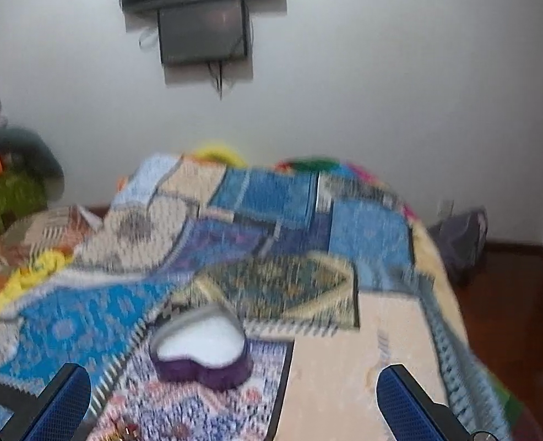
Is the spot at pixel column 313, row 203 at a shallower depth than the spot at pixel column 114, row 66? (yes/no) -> Yes
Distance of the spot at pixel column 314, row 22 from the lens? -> Its depth is about 138.4 cm.
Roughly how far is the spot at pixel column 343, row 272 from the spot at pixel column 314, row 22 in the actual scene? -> Somewhere around 135.5 cm.
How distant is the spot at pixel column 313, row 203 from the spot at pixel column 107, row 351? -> Just about 64.7 cm.
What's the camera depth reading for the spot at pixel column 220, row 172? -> About 96.6 cm.
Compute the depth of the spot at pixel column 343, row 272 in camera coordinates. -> Maybe 47.5 cm.
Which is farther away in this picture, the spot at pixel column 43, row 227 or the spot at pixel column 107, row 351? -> The spot at pixel column 43, row 227 is further.
